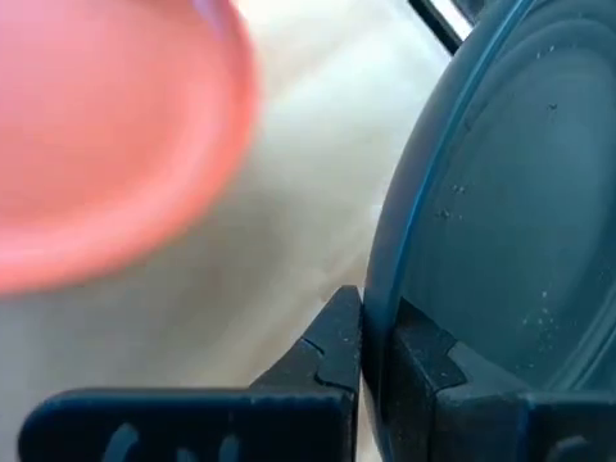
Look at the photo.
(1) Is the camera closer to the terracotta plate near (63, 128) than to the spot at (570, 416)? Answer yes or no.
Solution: No
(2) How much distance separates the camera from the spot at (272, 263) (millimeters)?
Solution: Depth: 213mm.
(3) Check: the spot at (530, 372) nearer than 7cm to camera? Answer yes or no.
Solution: No
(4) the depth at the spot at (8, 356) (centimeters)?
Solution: I'd say 15.6cm.
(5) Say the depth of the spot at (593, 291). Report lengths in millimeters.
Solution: About 165mm from the camera.
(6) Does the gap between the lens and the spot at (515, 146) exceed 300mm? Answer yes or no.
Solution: No
